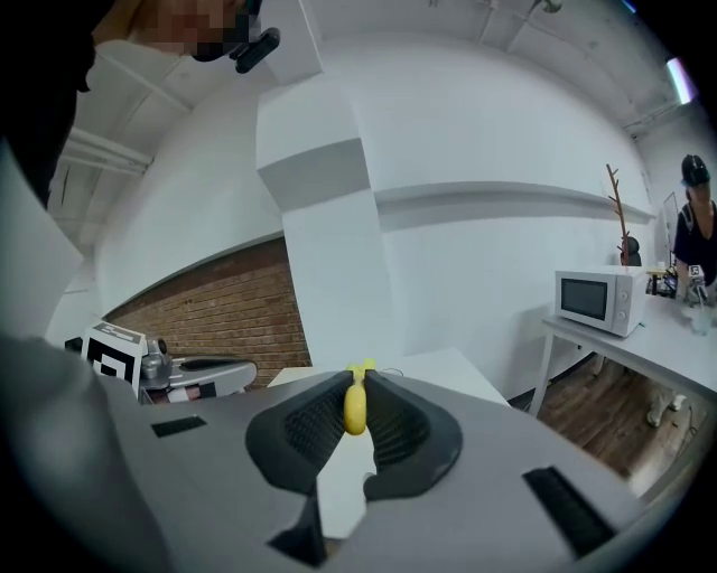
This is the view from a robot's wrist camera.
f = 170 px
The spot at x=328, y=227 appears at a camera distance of 0.664 m.
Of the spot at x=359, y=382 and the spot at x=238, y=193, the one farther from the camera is the spot at x=238, y=193.
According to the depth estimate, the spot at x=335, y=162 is 0.536 m from the camera.
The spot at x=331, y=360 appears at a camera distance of 0.719 m.
